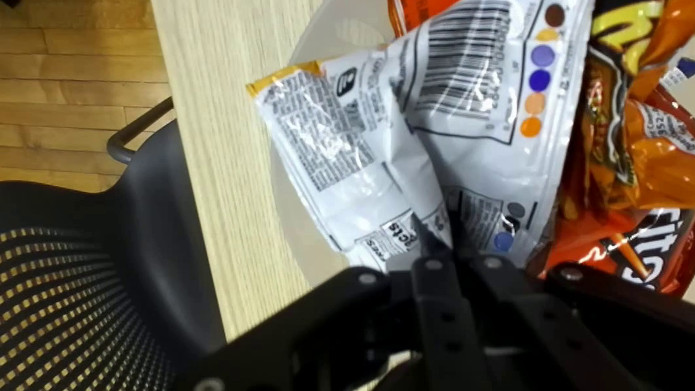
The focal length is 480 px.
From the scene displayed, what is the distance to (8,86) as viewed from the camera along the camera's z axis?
1192 mm

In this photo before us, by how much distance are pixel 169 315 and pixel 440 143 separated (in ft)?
2.187

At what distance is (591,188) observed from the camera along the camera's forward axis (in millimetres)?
153

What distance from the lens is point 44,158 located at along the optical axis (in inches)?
49.10

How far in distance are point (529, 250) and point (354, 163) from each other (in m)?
0.061

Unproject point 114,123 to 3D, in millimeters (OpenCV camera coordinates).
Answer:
(-567, -176, 1162)

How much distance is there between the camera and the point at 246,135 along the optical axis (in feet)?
0.960

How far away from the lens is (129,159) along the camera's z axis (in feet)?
2.208

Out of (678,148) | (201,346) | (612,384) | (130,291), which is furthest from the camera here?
(201,346)

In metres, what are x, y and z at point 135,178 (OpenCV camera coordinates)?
(-0.288, -0.024, 0.651)

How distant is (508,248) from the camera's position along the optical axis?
0.492ft

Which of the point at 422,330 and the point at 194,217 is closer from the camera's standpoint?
the point at 422,330

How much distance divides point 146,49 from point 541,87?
1.106 m

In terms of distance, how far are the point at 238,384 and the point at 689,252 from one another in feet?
0.599

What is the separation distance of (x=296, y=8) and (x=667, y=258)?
21.0cm

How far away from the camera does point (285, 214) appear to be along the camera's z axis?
0.218m

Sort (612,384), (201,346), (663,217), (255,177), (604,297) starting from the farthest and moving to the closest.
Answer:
(201,346) → (255,177) → (663,217) → (604,297) → (612,384)

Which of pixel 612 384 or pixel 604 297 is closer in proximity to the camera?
pixel 612 384

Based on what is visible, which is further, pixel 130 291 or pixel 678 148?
pixel 130 291

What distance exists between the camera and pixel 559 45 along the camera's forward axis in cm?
13.0

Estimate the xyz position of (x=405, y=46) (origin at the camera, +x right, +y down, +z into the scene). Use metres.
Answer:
(0.018, -0.046, 0.146)

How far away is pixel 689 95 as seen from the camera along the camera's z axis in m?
0.193

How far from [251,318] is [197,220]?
1.232 ft
